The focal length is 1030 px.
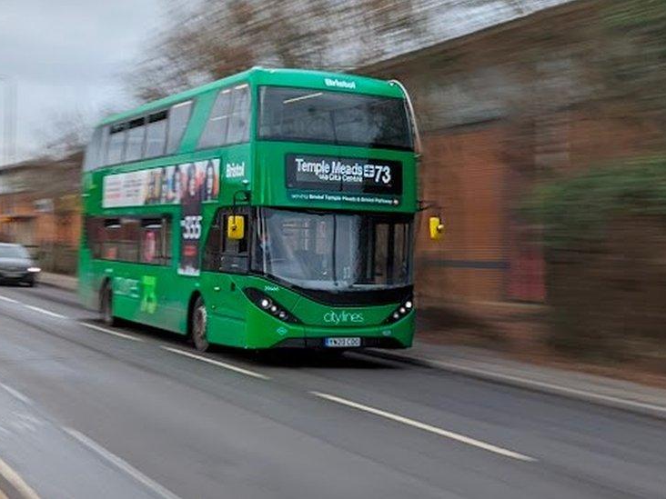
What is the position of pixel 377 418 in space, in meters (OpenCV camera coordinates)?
(0.44, 1.67, 10.23)

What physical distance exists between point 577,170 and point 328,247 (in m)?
3.91

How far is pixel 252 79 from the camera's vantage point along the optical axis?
46.6ft

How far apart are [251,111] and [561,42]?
5.39 meters

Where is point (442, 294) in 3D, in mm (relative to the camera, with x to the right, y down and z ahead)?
(2146, 891, 20297)

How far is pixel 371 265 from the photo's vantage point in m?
14.6

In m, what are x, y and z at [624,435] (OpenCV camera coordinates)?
(2.72, 1.74, 9.72)

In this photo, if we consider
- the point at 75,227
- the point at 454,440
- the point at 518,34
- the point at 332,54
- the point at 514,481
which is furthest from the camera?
the point at 75,227

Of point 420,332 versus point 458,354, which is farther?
point 420,332

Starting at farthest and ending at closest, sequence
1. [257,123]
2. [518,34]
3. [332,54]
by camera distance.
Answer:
[332,54] > [518,34] > [257,123]

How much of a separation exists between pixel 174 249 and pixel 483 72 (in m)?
6.23

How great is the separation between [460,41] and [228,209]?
20.1ft

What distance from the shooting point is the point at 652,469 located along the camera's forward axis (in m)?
8.13

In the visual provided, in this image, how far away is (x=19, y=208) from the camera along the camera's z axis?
6713 centimetres

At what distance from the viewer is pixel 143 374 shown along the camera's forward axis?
1319 centimetres

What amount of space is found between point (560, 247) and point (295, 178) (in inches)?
160

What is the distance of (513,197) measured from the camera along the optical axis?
18.4 m

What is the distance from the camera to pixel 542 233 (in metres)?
15.4

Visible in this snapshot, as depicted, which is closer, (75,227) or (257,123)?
(257,123)

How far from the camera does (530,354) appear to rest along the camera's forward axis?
1615 centimetres

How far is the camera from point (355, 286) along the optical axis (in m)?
14.4

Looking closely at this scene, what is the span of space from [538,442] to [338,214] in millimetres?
5944

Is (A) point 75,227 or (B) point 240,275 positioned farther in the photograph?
(A) point 75,227
